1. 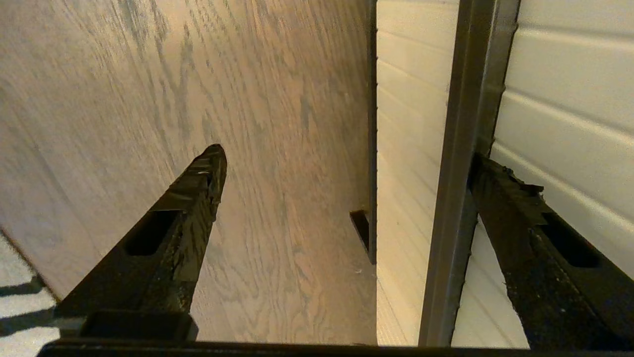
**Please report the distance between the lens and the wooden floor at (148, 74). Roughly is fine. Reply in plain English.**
That's 0.33 metres.

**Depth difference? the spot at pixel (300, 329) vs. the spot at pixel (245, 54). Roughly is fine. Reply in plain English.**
The gap is 0.26 metres.

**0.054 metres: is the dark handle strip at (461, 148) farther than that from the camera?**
Yep.

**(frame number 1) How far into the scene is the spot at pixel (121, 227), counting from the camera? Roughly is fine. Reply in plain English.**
0.41 metres, roughly.

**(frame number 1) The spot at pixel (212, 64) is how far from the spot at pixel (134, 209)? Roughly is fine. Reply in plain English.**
Estimated: 0.21 metres.

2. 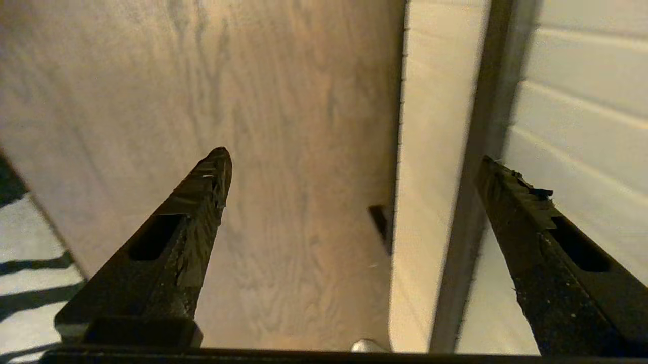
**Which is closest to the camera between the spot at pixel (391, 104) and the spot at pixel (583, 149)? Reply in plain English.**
Looks like the spot at pixel (583, 149).

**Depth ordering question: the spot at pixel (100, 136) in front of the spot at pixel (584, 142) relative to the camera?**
Nope.

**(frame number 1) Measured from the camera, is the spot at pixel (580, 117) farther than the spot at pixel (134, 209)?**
Nope.

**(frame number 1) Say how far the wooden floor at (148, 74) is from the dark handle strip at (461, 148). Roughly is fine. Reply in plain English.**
I'd say 0.33 metres.

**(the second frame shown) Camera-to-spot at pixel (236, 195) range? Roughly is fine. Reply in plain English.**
About 0.46 metres from the camera.

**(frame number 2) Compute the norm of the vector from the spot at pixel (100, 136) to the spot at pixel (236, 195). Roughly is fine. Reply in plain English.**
0.18 metres or so.

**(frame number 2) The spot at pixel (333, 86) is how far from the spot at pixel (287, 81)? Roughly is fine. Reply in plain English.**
Roughly 0.06 metres.

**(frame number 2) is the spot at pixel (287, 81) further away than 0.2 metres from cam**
Yep.

